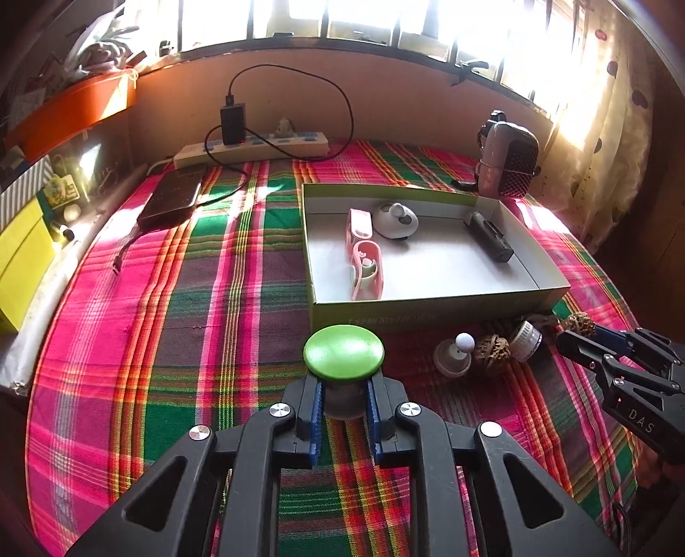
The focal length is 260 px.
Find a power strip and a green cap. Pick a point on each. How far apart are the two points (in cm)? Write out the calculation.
Power strip: pixel (305, 144), depth ≈ 36.2 cm
Green cap: pixel (338, 352), depth ≈ 10.5 cm
Gap across the image ≈ 25.9 cm
Depth gap = 36.2 − 10.5 = 25.7 cm
Distance = √(gap across the image² + depth gap²) = √(25.9² + 25.7²) = 36.5 cm
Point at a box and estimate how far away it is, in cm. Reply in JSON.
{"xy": [441, 281], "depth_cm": 21.3}
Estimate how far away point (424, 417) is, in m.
0.073
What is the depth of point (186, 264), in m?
0.200
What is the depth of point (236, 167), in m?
0.344
